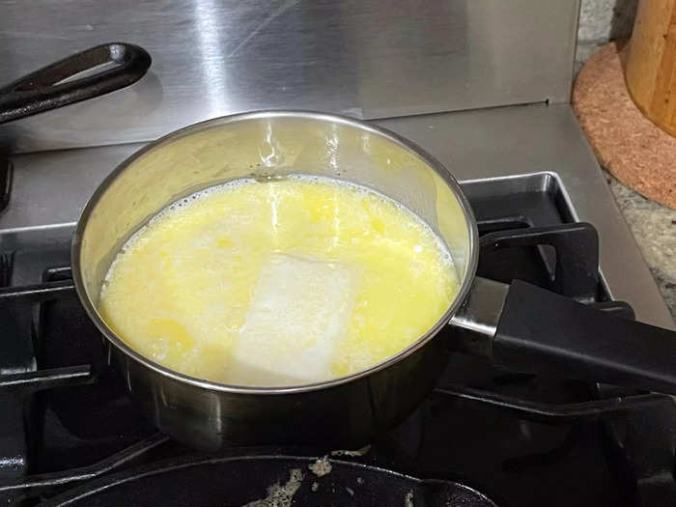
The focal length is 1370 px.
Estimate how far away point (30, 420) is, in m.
0.557
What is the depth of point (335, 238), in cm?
60.4
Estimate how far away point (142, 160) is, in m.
0.578
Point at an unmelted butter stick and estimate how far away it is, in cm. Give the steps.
Location: (294, 322)
Opposite edges: (252, 384), (334, 262)
Apparent span = √((334 − 252)² + (384 − 262)²) = 147 px
True span ≈ 6.0 cm
Distance from the camera = focal length × true span / apparent span = 1370 × 6.0 / 147 = 55.9 cm
